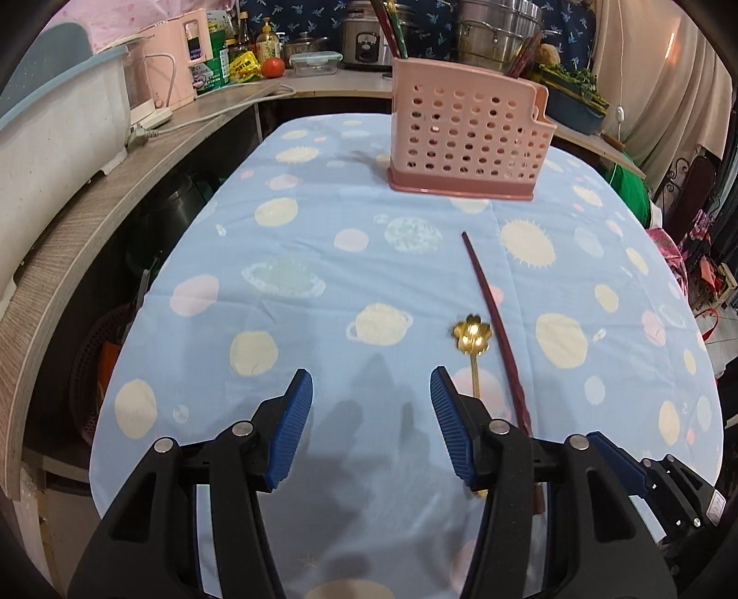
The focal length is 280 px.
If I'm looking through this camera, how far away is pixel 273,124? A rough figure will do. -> 617 millimeters
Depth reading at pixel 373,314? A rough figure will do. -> 200 millimeters
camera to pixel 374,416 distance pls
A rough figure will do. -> 157 millimeters
